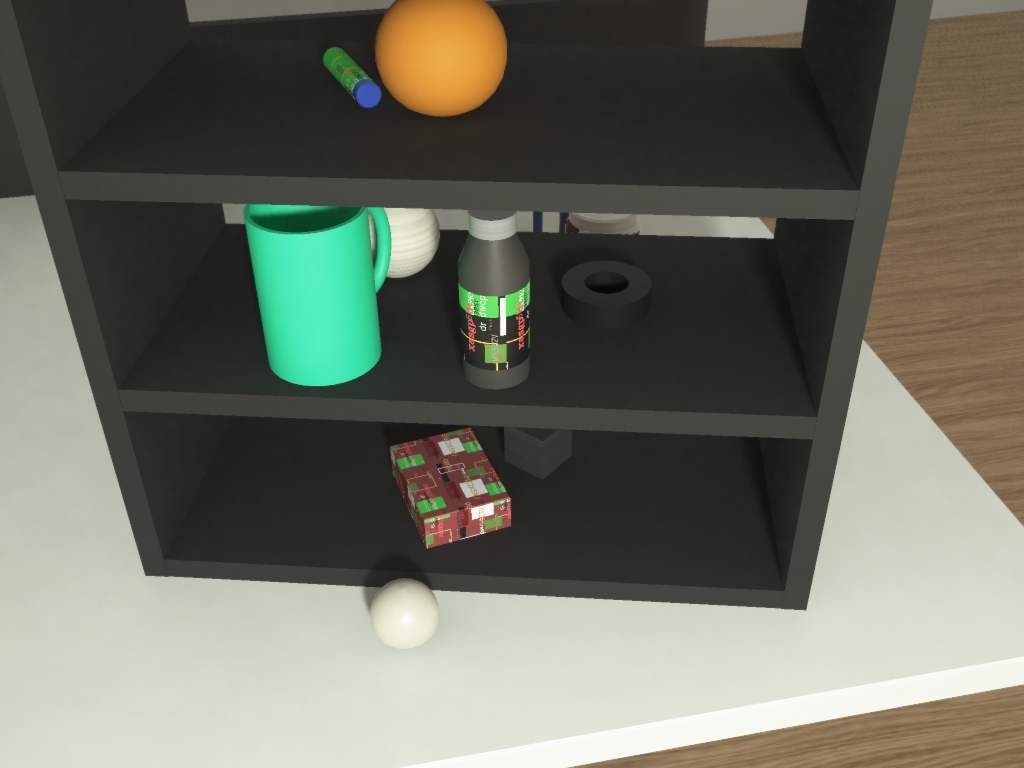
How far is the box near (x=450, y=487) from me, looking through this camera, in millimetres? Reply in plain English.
Estimated at 818 mm.

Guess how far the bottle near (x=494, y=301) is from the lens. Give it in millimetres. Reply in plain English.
668 mm, roughly.

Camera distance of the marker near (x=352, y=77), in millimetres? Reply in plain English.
Roughly 700 mm.

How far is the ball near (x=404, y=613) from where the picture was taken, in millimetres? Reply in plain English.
723 mm.

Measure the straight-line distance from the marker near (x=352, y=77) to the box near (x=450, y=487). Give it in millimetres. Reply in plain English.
The distance is about 305 mm.

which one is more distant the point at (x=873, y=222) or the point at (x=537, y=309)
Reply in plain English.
The point at (x=537, y=309) is the farther one.

